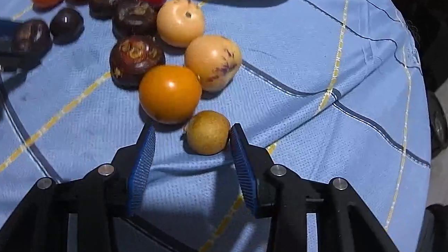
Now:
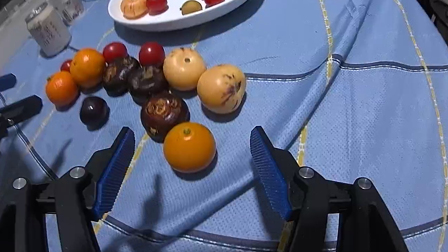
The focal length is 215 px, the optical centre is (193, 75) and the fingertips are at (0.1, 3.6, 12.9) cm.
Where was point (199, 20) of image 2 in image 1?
out of view
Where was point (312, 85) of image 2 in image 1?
[301, 108]
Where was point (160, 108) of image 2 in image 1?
[136, 51]
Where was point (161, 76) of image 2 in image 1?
[152, 18]
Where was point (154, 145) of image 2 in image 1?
[112, 88]
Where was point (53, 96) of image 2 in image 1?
out of view
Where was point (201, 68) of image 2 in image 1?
[200, 30]
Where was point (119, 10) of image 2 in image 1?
out of view
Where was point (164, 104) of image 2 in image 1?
[142, 49]
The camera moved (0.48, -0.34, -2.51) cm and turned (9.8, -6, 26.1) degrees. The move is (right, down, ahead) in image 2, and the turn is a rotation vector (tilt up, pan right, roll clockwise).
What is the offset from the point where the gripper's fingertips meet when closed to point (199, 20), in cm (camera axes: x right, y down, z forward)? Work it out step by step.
Match in image 1: out of view, so can't triangulate
Depth ≈ 24.0 cm
Right of the camera ≈ 0.6 cm
Down from the camera ≈ -6.3 cm
Offset = (right, down, depth) - fingertips = (0.6, -6.3, 24.0) - (0.1, 3.6, 12.9) = (0.5, -9.9, 11.1) cm
Between the fingers? no
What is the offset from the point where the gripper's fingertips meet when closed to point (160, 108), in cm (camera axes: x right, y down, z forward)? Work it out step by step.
Match in image 1: (136, 51)
Lens distortion: small
Without the rotation = (136, 51) rotated by (-9.8, 6, -26.1) degrees = (162, 109)
Shift in x = 162 - 160 = 2 px, too small to triangulate
Depth ≈ 17.7 cm
Right of the camera = (x - centre x) × depth / focal length = (160 - 193) × 17.7 / 215 = -2.7 cm
Down from the camera = (y - centre y) × depth / focal length = (108 - 75) × 17.7 / 215 = 2.7 cm
Offset = (right, down, depth) - fingertips = (-2.7, 2.7, 17.7) - (0.1, 3.6, 12.9) = (-2.8, -0.9, 4.8) cm
Between the fingers? no
